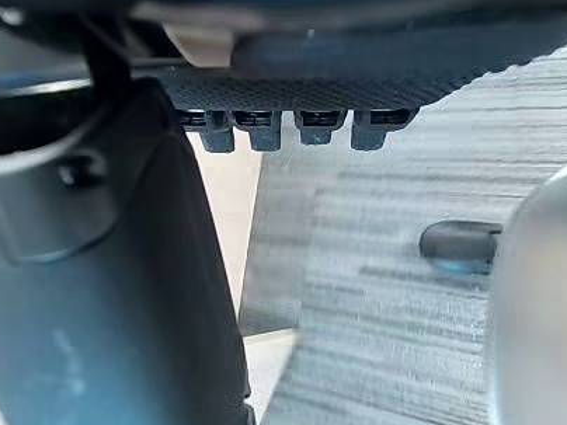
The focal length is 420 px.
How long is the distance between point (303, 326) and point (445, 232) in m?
0.266

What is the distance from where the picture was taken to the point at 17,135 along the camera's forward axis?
1.97 inches

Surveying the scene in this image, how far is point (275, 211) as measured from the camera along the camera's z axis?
0.728m

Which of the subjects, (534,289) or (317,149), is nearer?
(534,289)

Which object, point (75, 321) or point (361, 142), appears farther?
point (361, 142)

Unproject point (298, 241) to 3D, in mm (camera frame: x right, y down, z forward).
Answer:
(24, 49, 700)

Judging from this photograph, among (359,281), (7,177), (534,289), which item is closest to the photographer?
(7,177)

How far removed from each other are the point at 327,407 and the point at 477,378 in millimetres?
227

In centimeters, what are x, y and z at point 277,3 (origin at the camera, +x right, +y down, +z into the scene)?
(-0.1, -2.5, 5.2)

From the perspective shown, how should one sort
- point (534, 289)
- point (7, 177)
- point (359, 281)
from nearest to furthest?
point (7, 177)
point (534, 289)
point (359, 281)

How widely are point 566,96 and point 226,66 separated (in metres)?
0.623

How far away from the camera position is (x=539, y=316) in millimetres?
106

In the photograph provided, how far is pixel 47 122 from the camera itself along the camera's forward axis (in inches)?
2.00

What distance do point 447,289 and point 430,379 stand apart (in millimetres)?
128

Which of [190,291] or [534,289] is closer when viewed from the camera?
[190,291]

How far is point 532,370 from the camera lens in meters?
0.103

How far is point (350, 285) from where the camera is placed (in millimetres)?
646

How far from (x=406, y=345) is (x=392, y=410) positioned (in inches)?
3.77

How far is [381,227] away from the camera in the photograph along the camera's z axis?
2.089 feet

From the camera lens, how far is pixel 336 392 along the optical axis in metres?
0.633

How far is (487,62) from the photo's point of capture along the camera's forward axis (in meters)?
0.066

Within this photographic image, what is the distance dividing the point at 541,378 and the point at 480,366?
0.513 meters

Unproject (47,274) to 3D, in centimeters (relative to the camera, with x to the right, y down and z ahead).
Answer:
(-2.8, 0.7, 5.2)
